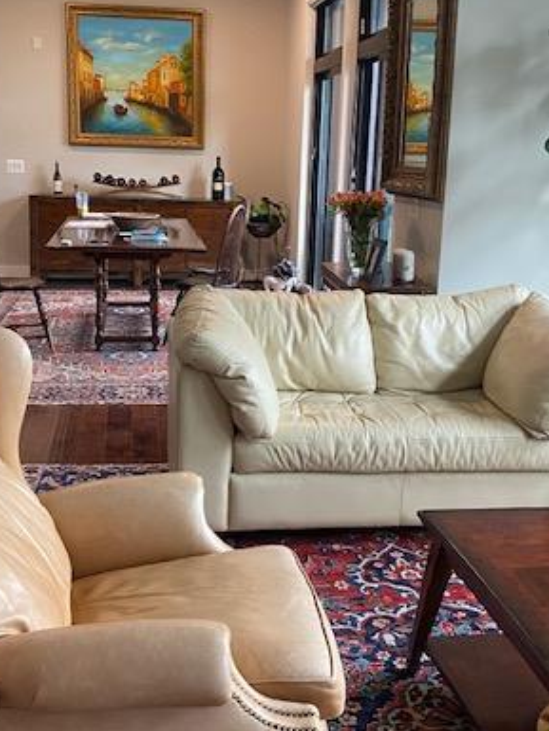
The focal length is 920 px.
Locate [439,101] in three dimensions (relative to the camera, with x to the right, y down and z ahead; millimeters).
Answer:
(768, -1227, 4246)

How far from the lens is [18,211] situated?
8515mm

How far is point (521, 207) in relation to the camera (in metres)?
4.31

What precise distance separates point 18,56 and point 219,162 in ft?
6.67

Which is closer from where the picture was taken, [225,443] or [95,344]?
[225,443]

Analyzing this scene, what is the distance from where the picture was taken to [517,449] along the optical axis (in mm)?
3172

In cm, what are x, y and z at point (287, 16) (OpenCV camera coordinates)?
(12, -324, 846)

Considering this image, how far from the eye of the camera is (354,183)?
6371mm

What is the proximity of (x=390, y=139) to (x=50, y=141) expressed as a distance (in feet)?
14.6

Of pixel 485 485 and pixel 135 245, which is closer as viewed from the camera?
pixel 485 485

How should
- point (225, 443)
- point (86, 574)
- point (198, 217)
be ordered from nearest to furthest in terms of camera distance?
point (86, 574) → point (225, 443) → point (198, 217)

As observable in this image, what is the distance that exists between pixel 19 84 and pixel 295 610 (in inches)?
295

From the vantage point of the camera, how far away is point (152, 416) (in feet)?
15.1

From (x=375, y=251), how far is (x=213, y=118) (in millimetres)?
4357

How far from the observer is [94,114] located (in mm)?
8413

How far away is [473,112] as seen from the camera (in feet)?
13.7

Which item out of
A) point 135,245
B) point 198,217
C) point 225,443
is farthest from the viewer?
point 198,217

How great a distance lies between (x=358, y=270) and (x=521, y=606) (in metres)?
3.13

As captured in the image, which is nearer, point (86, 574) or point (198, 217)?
point (86, 574)

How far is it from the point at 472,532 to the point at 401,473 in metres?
0.94

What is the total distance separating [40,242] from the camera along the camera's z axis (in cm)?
824

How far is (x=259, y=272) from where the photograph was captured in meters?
8.91

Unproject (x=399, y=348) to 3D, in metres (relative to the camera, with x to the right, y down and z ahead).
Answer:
(0.48, -0.07, 3.54)
